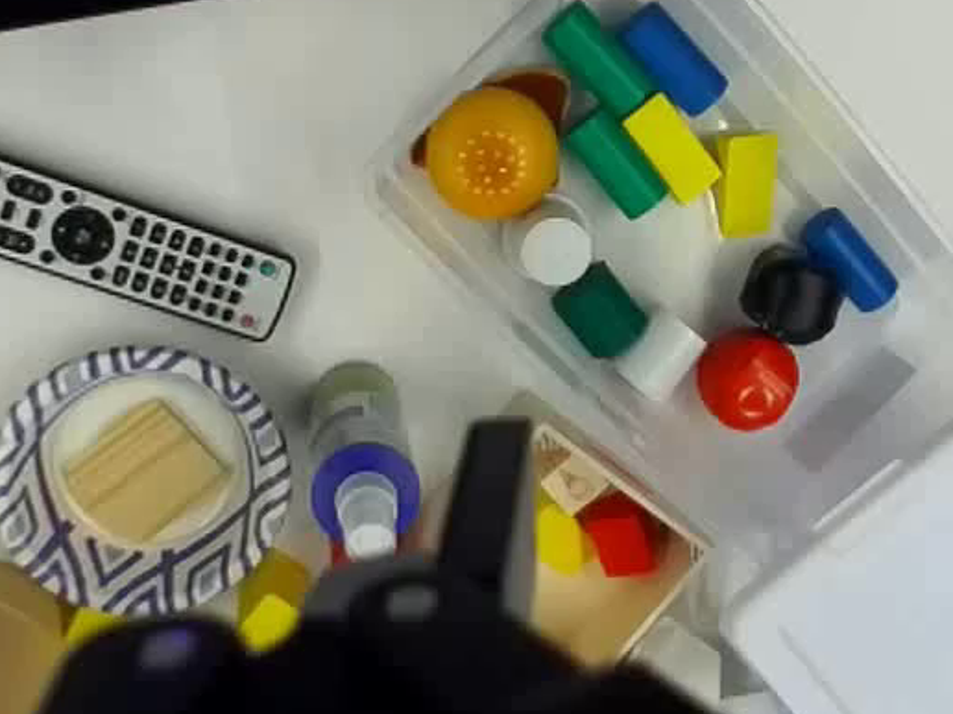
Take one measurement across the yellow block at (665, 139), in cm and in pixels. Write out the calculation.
True span: about 5.8 cm
Edges: (641, 106), (704, 192)
Span in the image = sqrt((704 - 641)^2 + (192 - 106)^2) = 107 px
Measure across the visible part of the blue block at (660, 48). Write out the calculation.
True span: about 6.4 cm
Edges: (631, 17), (713, 105)
Span in the image = sqrt((713 - 631)^2 + (105 - 17)^2) = 120 px
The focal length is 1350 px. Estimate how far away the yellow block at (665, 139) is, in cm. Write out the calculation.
Depth = focal length * true span / span in the image = 1350 * 5.8 / 107 = 73.2 cm
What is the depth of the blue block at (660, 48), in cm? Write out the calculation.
Depth = focal length * true span / span in the image = 1350 * 6.4 / 120 = 72.0 cm
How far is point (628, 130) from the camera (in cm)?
71.6
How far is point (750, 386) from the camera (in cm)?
76.3
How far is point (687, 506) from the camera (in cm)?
82.6
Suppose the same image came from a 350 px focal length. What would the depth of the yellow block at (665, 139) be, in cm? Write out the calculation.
Depth = focal length * true span / span in the image = 350 * 5.8 / 107 = 19.0 cm
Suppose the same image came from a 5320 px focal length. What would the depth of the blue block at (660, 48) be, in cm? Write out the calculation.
Depth = focal length * true span / span in the image = 5320 * 6.4 / 120 = 283.7 cm
